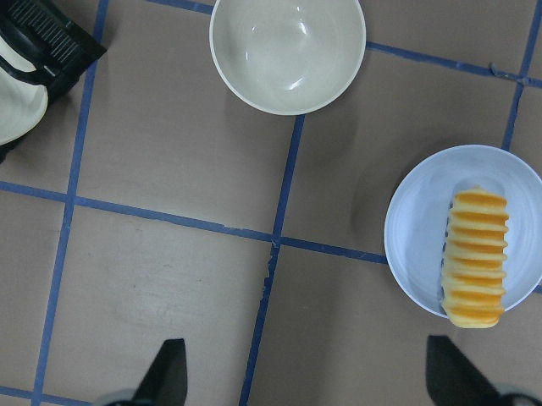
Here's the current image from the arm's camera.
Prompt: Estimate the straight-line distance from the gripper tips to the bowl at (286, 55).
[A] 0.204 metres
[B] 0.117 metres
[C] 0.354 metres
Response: C

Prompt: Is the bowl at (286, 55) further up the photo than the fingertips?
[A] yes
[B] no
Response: A

